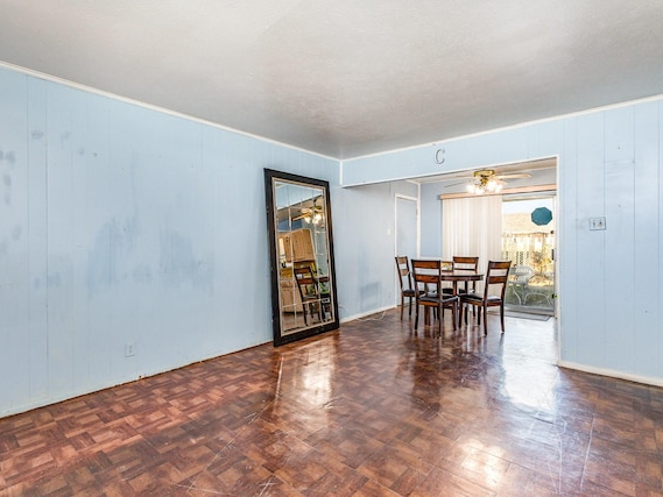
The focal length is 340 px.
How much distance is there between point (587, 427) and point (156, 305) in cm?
344

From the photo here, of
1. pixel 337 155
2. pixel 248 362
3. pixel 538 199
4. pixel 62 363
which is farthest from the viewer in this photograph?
pixel 538 199

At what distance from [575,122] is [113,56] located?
3.91 metres

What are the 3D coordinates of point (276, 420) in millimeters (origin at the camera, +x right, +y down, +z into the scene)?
(-370, 1162, 2319)

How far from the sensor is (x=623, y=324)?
3.11 meters

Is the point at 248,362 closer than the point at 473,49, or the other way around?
the point at 473,49

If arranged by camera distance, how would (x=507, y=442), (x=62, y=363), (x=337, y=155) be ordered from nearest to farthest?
(x=507, y=442), (x=62, y=363), (x=337, y=155)

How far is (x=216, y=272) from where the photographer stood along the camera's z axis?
11.9 feet

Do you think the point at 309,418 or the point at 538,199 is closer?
the point at 309,418

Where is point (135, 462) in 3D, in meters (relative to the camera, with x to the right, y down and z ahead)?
(-1.07, 1.17, 1.87)

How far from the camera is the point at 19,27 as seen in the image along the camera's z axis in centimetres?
195

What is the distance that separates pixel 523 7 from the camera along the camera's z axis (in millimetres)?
1771

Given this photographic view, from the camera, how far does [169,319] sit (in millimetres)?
3237

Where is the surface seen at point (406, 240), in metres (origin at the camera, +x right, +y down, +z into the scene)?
(1.44, -0.16, 6.70)

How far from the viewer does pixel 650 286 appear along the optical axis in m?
3.00

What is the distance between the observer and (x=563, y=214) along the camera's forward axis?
339 centimetres

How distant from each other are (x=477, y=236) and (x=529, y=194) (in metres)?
1.10

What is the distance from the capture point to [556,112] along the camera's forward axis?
3265 millimetres

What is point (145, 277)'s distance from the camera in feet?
10.1

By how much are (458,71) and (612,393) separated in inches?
110

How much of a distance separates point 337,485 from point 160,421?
133cm

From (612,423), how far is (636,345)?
115cm

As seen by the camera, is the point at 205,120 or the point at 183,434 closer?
the point at 183,434
